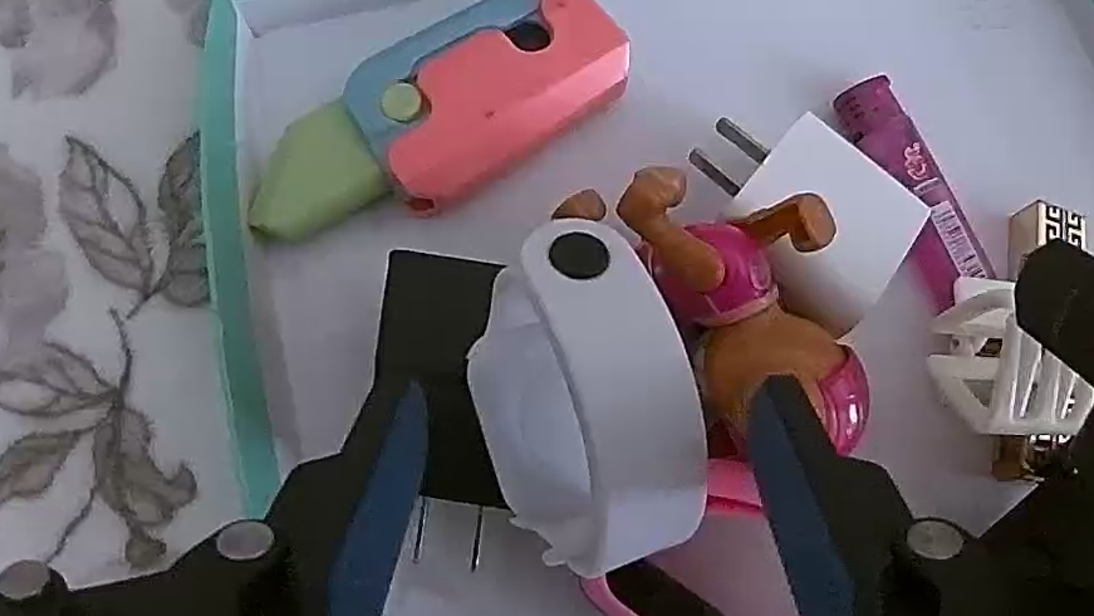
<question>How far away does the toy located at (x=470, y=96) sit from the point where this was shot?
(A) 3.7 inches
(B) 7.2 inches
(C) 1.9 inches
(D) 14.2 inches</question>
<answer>B</answer>
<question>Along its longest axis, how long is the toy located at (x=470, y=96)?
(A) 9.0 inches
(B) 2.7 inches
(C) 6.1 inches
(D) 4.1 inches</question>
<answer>D</answer>
